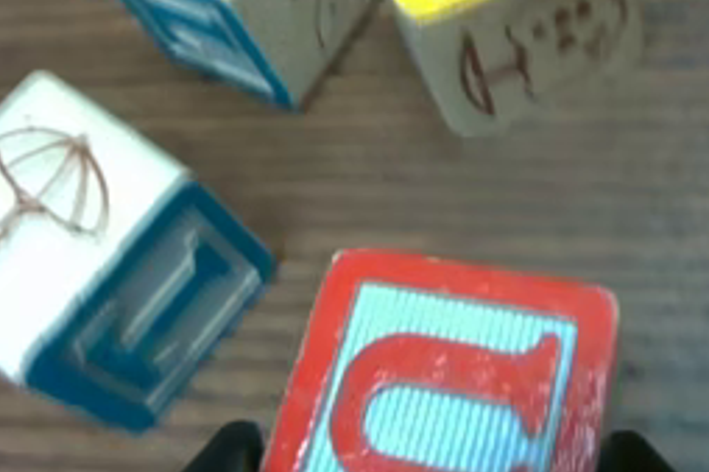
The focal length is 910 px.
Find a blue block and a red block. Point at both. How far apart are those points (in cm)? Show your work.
Blue block: at (152, 319), depth: about 11.2 cm
Red block: at (431, 451), depth: about 8.3 cm
Gap in the image plane: about 3.6 cm
Depth gap = 11.2 - 8.3 = 2.9 cm
Total distance = sqrt(gap in the image plane^2 + depth gap^2) = sqrt(3.6^2 + 2.9^2) = 4.6 cm
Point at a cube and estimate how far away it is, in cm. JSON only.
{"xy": [85, 261], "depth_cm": 10.2}
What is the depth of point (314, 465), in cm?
8.4
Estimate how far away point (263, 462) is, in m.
0.084
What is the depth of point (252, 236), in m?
0.122
